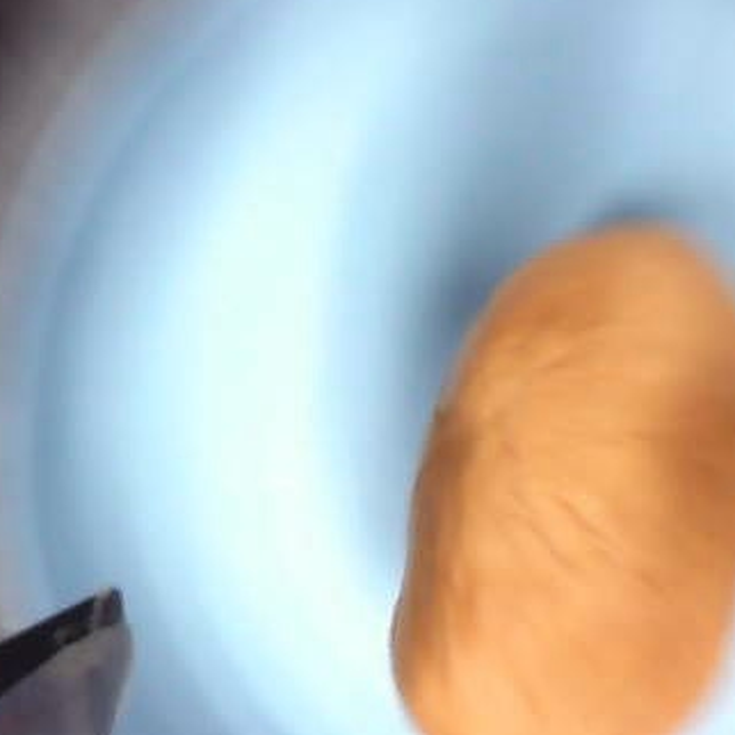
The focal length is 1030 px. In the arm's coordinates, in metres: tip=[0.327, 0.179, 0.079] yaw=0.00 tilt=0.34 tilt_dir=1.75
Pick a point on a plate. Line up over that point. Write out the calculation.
Plate: at (229, 332)
Where the gripper would land: (497, 603)
Offset right in the picture ≈ -0.052 m
Offset up in the picture ≈ 0.040 m
Picture right, in the arm's axes = (cos(yaw), sin(yaw)) = (cos(0.00), sin(0.00)) = (1.000, 0.000)
Picture up, in the arm's axes = (-sin(yaw), cos(yaw)) = (0.000, 1.000)
Move = offset right * picture right + offset up * picture up = -0.052 * (1.000, 0.000) + 0.040 * (0.000, 1.000) = (-0.052, 0.040) m
Goal = tip + move = (0.327, 0.179) + (-0.052, 0.040) = (0.275, 0.219) m
Length of the move = sqrt((-0.052)^2 + 0.040^2) = 0.066 m
Lined up before the move (within 0.02 m)? 0.066 >= 0.02, so no
